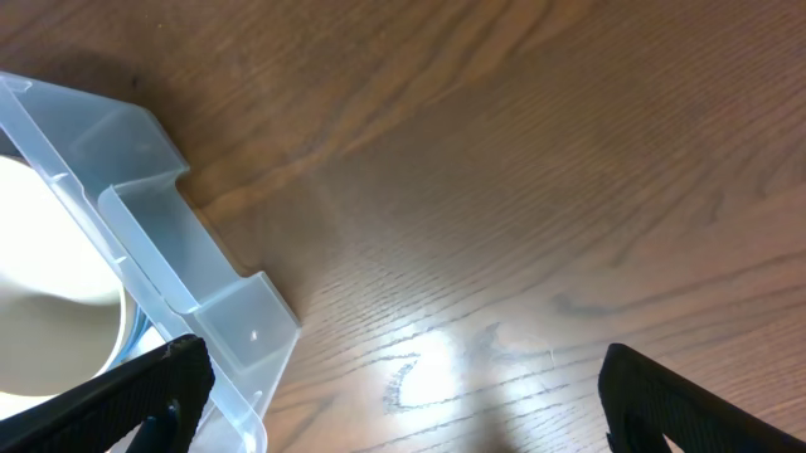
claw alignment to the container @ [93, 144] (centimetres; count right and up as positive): (-20, 1)
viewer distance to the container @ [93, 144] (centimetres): 26
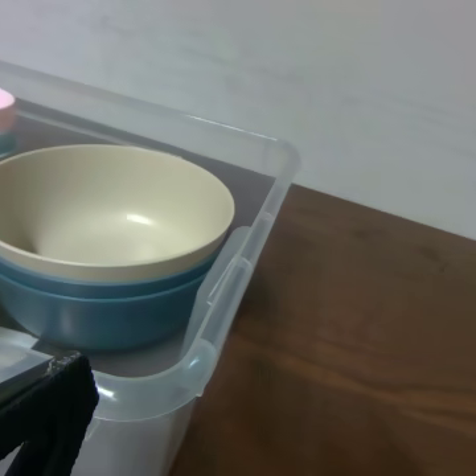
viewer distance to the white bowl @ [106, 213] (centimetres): 36
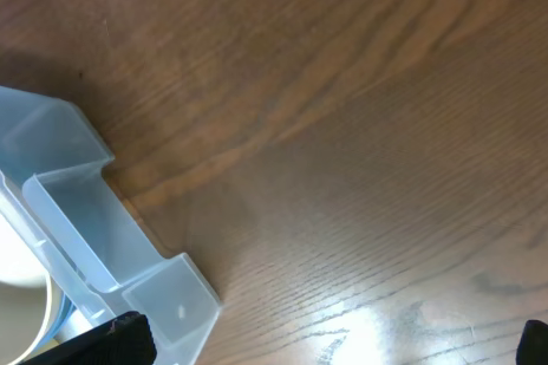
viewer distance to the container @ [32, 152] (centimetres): 26
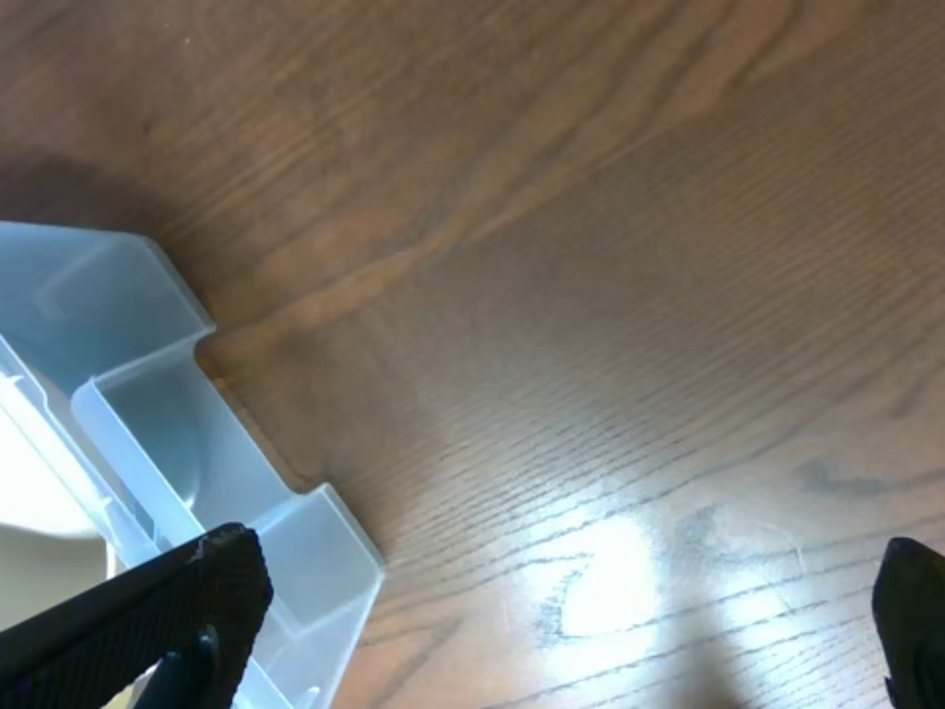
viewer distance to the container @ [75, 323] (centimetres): 27
